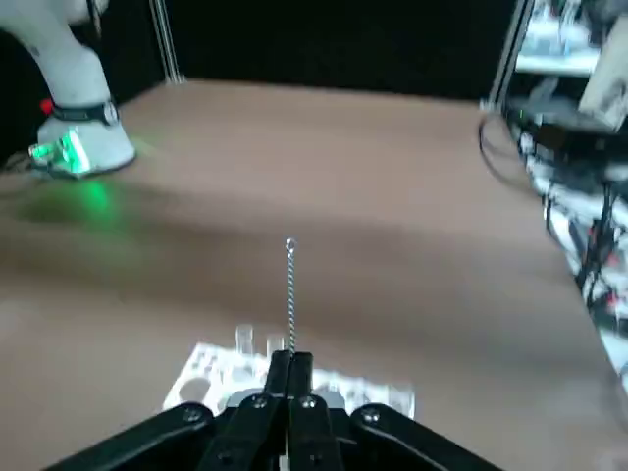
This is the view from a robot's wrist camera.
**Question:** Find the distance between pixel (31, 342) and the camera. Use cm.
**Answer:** 50.7 centimetres

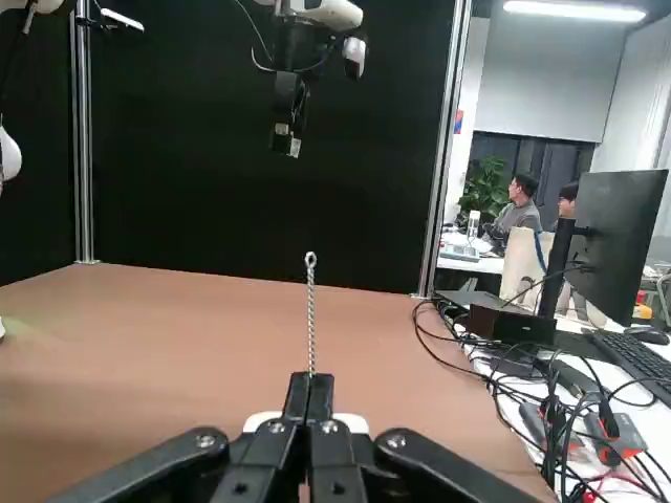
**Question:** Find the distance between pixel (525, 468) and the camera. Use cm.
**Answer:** 56.5 centimetres

